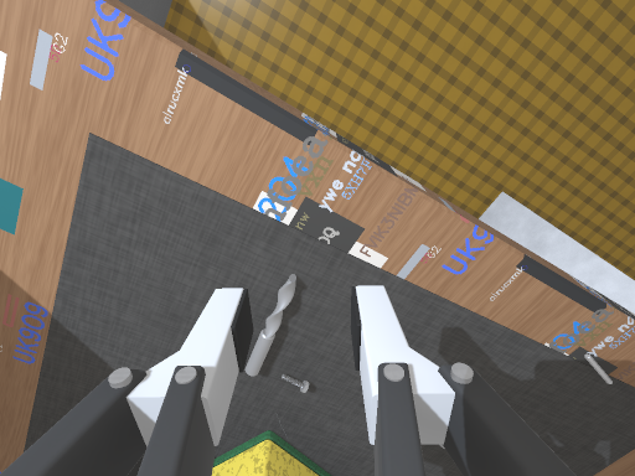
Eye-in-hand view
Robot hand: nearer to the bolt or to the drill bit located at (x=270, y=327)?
the drill bit

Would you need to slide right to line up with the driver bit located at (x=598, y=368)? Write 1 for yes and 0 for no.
1

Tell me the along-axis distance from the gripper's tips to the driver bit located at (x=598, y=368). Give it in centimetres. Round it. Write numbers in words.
six centimetres

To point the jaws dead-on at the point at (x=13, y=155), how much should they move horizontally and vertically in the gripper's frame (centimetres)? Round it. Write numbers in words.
fourteen centimetres left, four centimetres up

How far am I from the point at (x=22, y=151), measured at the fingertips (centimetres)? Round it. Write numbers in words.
fifteen centimetres

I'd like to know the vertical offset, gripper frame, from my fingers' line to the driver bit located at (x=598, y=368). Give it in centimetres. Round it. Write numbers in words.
nine centimetres down

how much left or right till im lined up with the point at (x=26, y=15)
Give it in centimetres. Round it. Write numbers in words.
eleven centimetres left

